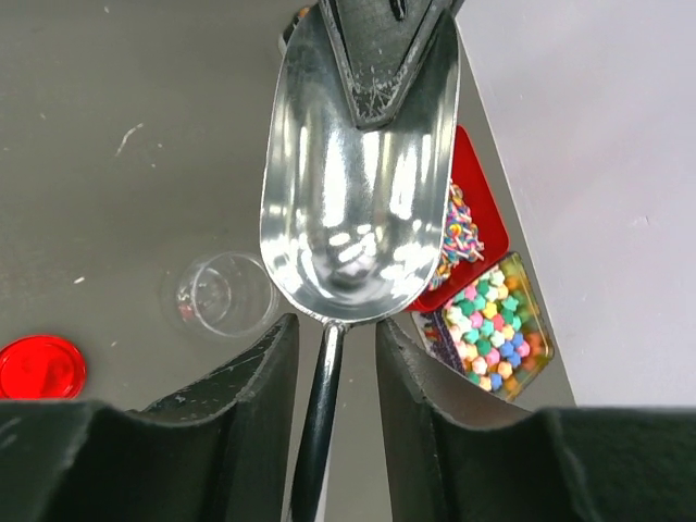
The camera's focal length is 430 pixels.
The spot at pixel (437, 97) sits 6 inches from the camera.
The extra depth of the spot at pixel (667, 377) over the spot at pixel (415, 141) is 17 inches.
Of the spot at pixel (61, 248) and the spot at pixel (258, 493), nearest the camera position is the spot at pixel (258, 493).
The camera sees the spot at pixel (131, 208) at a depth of 15 inches.
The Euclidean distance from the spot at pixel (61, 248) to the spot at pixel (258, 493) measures 14 inches.
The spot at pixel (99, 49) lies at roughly 15 inches from the camera.
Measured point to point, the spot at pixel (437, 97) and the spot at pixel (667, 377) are 25 inches apart.
